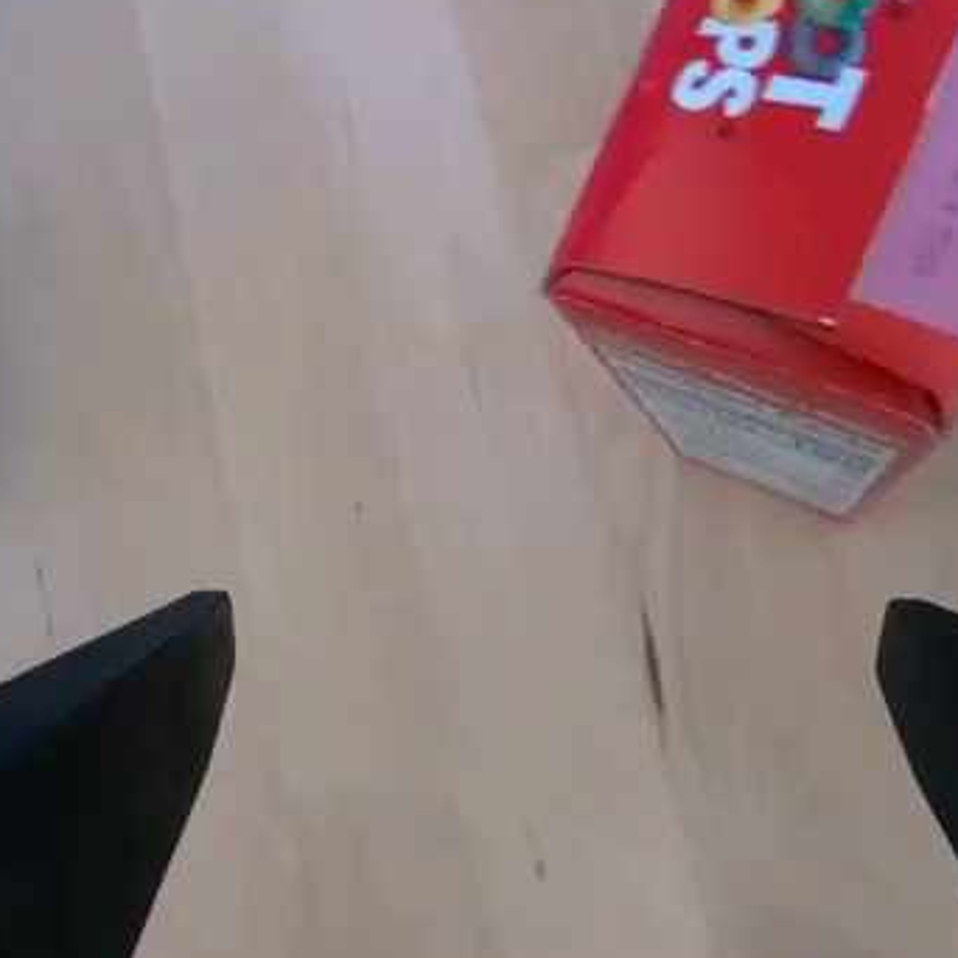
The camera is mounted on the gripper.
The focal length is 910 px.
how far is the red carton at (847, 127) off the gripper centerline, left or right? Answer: 2.6 centimeters to the right.
